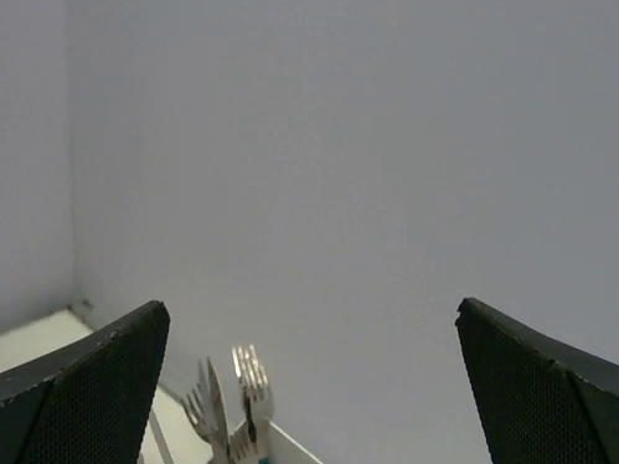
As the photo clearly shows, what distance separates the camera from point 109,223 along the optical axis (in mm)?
709

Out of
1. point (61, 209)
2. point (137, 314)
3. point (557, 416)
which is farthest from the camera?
point (61, 209)

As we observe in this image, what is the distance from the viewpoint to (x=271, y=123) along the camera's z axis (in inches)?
18.95

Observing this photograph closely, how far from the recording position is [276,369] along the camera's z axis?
0.570m

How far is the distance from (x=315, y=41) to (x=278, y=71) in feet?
0.162

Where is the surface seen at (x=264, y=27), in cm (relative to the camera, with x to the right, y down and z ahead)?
(-4.2, -19.0, 45.9)

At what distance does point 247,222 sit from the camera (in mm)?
537

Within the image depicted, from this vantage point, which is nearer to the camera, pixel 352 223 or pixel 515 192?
pixel 515 192

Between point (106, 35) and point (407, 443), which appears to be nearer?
point (407, 443)

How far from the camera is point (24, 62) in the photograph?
0.622 meters

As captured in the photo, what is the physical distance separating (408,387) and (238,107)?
324 mm

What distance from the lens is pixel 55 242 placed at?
76.5 centimetres

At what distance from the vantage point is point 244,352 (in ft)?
1.559

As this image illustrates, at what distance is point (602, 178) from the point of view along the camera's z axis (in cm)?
32.0

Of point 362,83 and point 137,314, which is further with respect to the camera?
point 362,83

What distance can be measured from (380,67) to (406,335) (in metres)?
0.236

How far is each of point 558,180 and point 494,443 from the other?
10.56 inches

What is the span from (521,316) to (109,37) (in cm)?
55.7

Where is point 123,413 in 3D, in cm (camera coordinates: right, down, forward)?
(-4.4, 4.3, 11.4)

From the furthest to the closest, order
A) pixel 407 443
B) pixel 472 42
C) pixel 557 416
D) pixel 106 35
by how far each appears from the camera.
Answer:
pixel 106 35
pixel 407 443
pixel 472 42
pixel 557 416

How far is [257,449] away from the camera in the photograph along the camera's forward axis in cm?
46.4

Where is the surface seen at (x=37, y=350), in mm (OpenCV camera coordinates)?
(-376, 164, 673)

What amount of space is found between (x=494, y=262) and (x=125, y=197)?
0.494 metres
